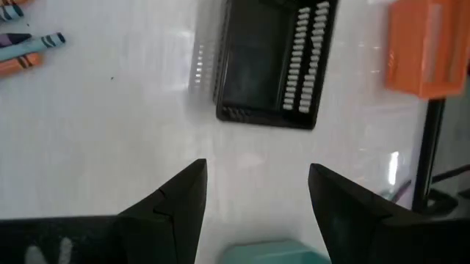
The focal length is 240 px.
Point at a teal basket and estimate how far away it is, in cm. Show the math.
Position in the image: (284, 252)
Edges: (225, 252), (316, 252)
Size in the image = 316 - 225 = 91 px
True size ≈ 11.7 cm
Depth = focal length × true size / size in the image = 240 × 11.7 / 91 = 30.9 cm
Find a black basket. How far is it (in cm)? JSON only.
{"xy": [266, 59], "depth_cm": 27.2}
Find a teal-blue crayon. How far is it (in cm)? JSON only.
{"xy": [53, 40], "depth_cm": 18.6}
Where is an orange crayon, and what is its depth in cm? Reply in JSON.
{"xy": [15, 65], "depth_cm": 18.0}
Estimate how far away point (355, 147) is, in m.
0.370
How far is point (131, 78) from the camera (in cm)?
21.8
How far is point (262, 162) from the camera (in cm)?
30.1
